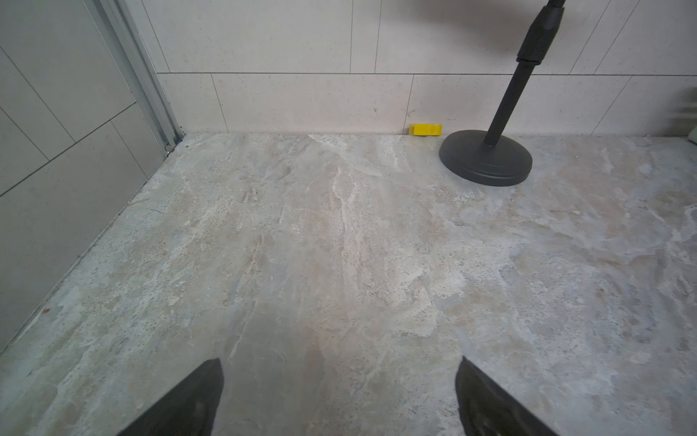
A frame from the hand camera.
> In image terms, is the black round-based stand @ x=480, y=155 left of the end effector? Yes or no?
no
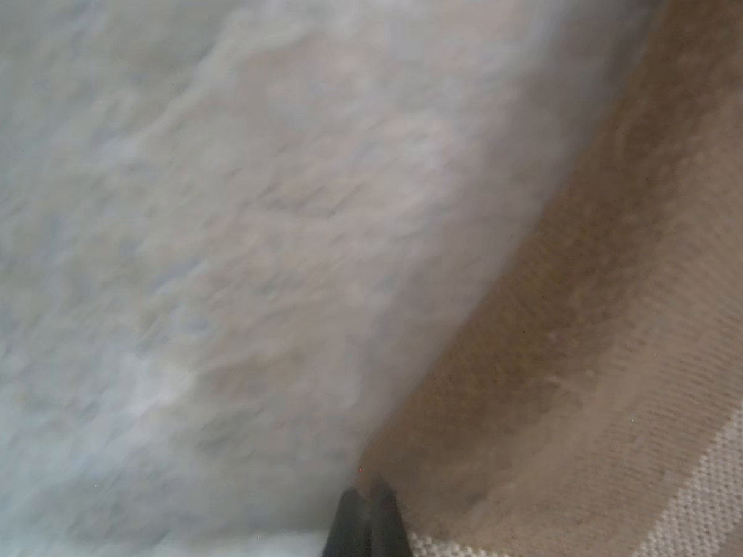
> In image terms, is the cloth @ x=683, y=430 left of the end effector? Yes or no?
no
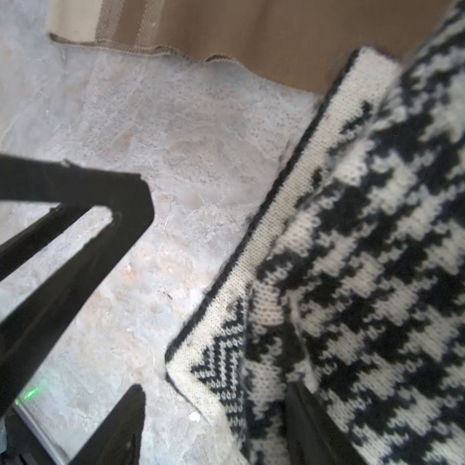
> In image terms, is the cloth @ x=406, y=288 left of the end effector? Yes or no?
no
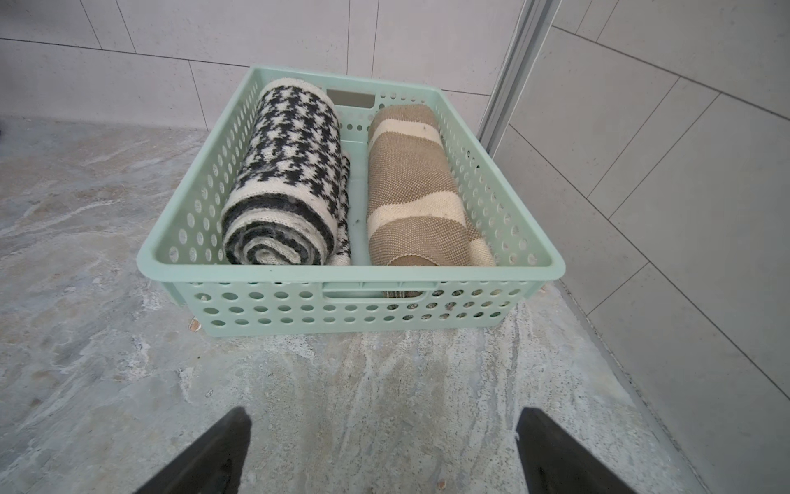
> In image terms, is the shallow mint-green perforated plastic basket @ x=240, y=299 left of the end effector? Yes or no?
yes
